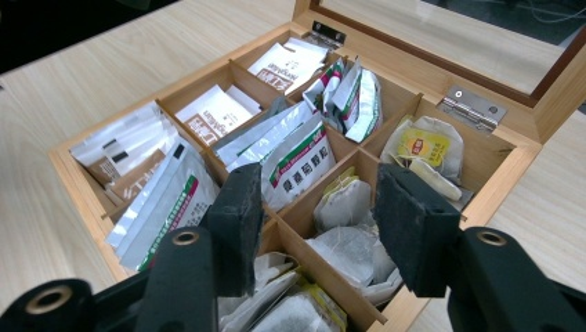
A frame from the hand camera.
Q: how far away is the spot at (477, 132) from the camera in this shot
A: approx. 0.196 m
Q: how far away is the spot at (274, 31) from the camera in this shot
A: approx. 0.279 m
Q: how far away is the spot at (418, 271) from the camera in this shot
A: approx. 0.074 m
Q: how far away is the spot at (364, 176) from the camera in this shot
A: approx. 0.195 m
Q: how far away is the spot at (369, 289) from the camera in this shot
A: approx. 0.150 m
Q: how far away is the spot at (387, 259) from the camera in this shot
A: approx. 0.160 m
